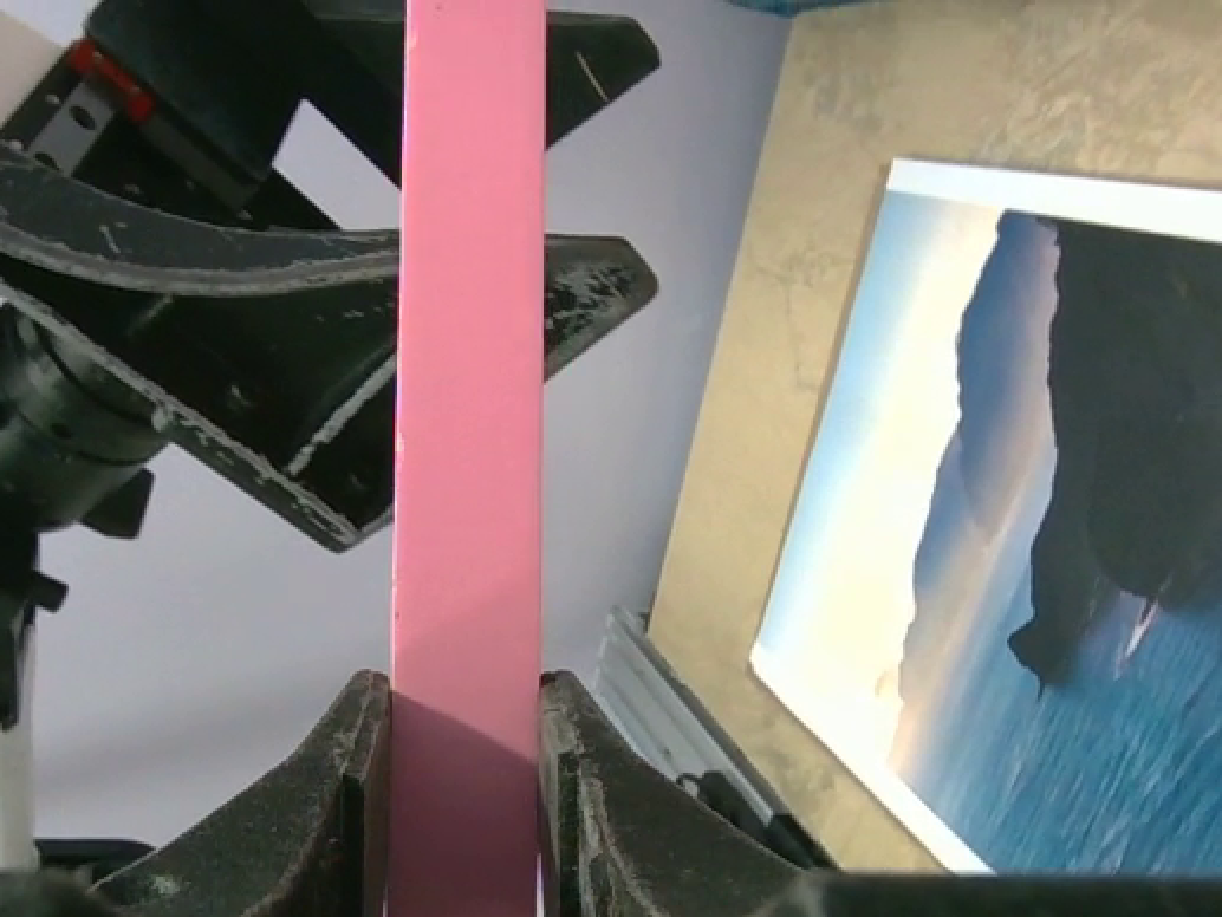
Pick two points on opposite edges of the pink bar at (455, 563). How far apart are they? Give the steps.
Real size ~ 1.8 cm
Edges: (396, 563), (540, 565)
Size in pixels = sqrt((540 - 396)**2 + (565 - 563)**2) = 144 px
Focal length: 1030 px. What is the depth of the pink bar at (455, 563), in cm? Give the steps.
Distance from the camera = focal length * real size / size in pixels = 1030 * 1.8 / 144 = 12.9 cm
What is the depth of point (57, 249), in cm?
17.5
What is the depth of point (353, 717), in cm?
12.0
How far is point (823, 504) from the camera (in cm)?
57.7
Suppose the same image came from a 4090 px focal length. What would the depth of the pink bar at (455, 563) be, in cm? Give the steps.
Distance from the camera = focal length * real size / size in pixels = 4090 * 1.8 / 144 = 51.1 cm
